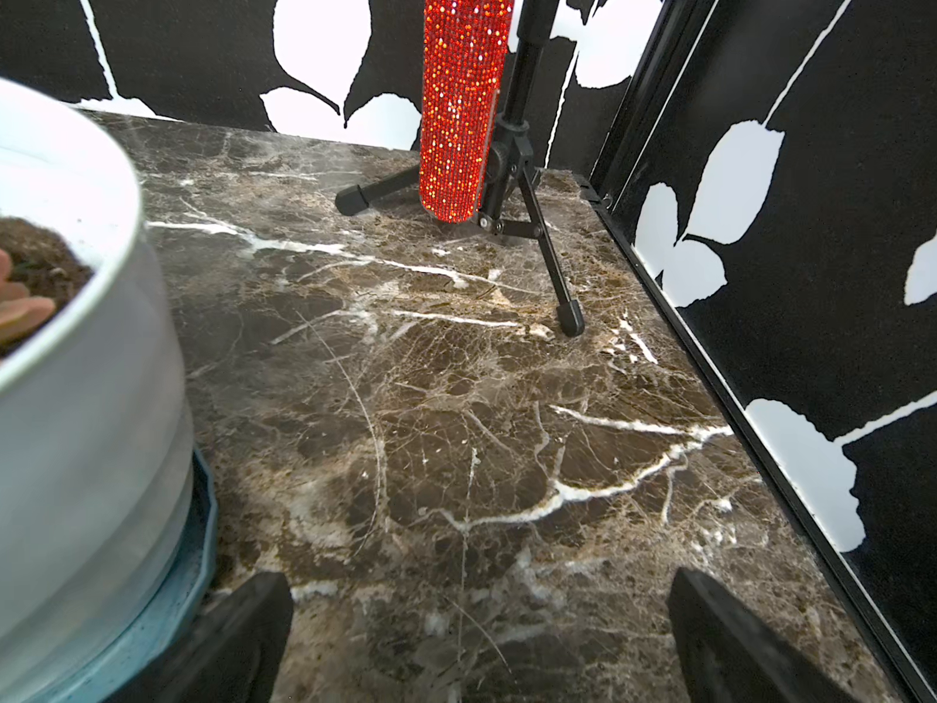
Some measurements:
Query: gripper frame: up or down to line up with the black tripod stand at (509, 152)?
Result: Move up.
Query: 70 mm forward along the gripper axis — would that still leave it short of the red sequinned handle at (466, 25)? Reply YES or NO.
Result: YES
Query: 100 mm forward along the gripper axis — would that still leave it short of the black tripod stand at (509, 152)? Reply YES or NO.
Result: YES
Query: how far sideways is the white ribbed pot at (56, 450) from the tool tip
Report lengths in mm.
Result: It comes to 68 mm to the left.
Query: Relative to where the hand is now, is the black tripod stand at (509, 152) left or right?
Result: I'm going with right.
